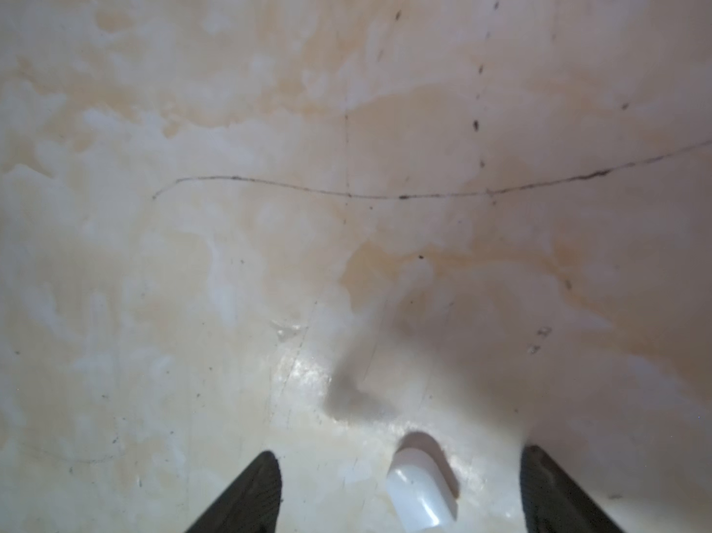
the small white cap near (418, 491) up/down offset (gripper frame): down: 1.3 centimeters
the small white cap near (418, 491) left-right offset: right: 0.6 centimeters
